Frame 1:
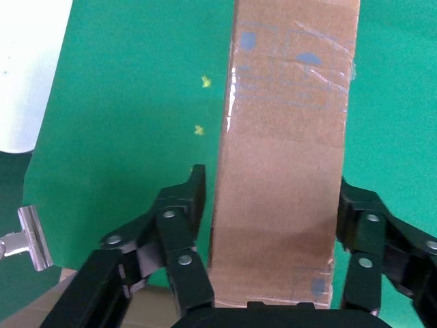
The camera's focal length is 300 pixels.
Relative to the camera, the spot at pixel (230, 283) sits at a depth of 0.122 m.
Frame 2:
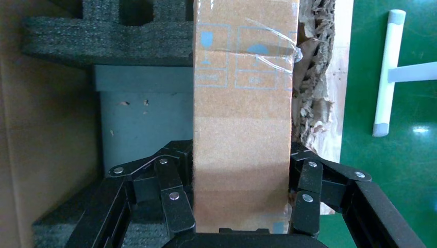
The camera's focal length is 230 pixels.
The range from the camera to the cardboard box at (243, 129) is 0.119 m.
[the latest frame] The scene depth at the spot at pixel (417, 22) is 0.914 m.
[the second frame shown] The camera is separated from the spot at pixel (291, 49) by 0.116 m.
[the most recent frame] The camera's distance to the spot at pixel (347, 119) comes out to 0.967 m.
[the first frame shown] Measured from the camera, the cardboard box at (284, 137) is 0.121 m away.
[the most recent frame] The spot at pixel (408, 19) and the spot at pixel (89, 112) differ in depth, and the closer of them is the spot at pixel (89, 112).
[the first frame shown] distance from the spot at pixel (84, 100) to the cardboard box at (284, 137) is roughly 0.341 m
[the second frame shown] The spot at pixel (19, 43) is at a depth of 0.267 m.
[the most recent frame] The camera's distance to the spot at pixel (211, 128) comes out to 0.117 m.
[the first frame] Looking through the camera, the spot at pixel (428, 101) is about 0.365 m away.
